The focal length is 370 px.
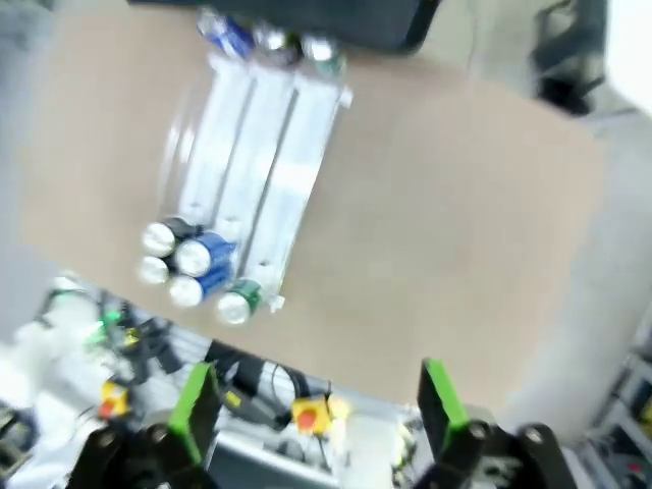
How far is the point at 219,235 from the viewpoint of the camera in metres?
0.54

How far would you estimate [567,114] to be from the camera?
1235 mm

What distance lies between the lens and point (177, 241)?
1.681 ft

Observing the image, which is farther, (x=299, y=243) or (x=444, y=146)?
(x=299, y=243)

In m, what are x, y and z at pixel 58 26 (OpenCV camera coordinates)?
(-0.627, -0.533, 0.571)

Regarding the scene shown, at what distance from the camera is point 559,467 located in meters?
0.08

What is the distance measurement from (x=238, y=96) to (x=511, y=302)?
0.59m

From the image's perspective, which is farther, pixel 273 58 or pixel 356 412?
pixel 356 412

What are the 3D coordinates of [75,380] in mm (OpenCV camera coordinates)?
(-815, 408, 955)

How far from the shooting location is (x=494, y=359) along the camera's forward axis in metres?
0.62

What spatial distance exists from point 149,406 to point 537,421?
189.1cm

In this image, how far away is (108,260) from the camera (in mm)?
667

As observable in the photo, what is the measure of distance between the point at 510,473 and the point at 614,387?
228.7 centimetres

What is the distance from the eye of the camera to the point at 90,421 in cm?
89.9

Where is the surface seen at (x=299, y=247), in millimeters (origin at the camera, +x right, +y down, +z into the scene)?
(-46, -13, 613)

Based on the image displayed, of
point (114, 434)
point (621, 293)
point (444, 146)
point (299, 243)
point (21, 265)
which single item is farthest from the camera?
point (21, 265)

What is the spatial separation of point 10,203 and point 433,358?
251.3cm

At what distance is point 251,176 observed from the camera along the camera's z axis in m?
0.59

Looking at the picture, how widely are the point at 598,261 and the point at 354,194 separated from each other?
5.081 ft

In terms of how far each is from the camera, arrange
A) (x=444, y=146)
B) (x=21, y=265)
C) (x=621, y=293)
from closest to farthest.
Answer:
(x=444, y=146)
(x=621, y=293)
(x=21, y=265)

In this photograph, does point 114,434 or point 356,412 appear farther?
point 356,412

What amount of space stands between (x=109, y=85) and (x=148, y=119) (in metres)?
0.14

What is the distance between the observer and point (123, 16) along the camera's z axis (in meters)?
0.55
